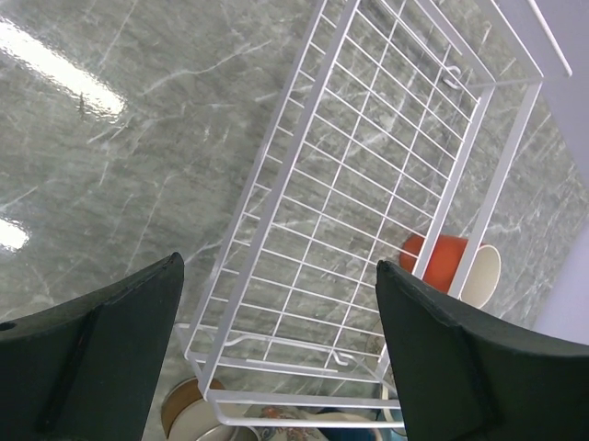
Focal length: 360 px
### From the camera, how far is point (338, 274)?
~17.5 in

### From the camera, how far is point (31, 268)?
~10.9 in

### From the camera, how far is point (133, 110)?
~11.4 in

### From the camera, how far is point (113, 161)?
~11.4 in

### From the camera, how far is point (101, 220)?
~11.6 in

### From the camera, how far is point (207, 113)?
~12.7 in

